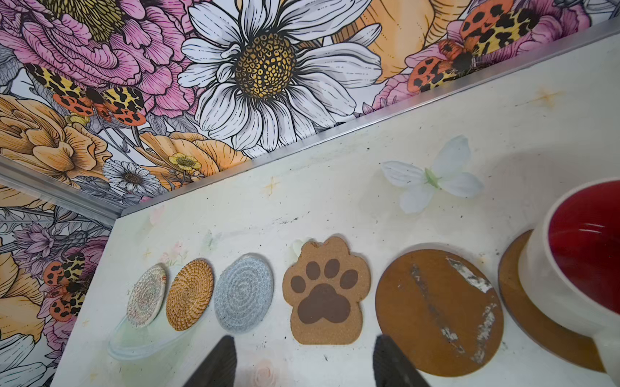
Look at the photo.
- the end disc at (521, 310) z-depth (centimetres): 20.7
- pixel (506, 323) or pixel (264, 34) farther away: pixel (264, 34)
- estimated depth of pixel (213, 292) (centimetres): 38.2
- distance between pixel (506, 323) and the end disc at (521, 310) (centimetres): 1.8
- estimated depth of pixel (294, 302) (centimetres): 30.7
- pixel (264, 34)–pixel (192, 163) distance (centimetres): 32.6
